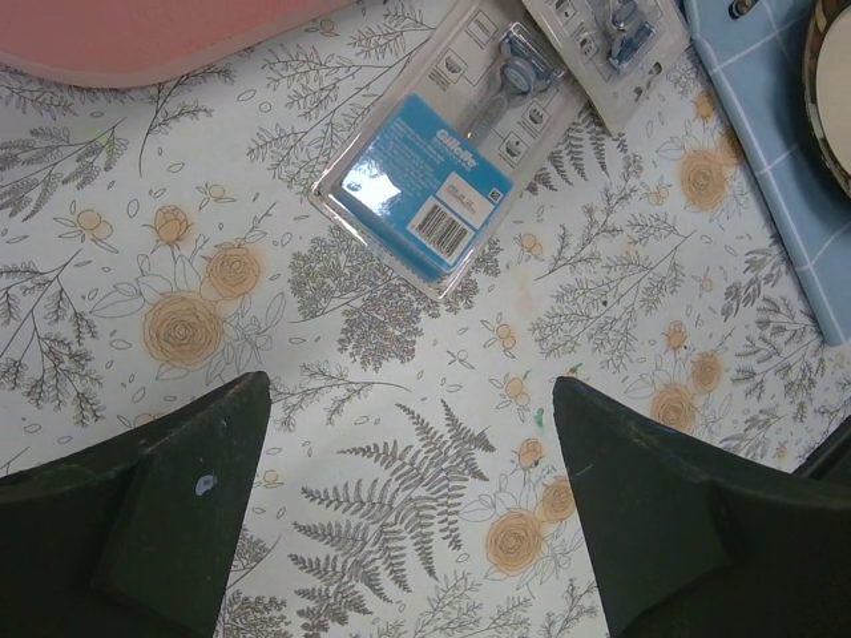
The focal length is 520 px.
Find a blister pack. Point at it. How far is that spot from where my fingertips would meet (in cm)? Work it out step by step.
Where the fingertips would meet: at (410, 387), depth ~ 14.9 cm
Blister pack: at (447, 149), depth ~ 29.7 cm
Forward = object depth - fingertip depth = 29.7 - 14.9 = 14.8 cm
Right of the fingertips ~ 2.0 cm
Down from the fingertips ~ -11.7 cm
Distance = sqrt(forward**2 + right**2 + down**2) = sqrt(14.8**2 + 2.0**2 + (-11.7)**2) = 19.0 cm
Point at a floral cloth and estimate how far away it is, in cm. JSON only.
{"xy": [169, 262], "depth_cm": 27.4}
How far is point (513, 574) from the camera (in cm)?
33.2
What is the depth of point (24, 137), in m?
0.255
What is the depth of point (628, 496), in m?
0.098
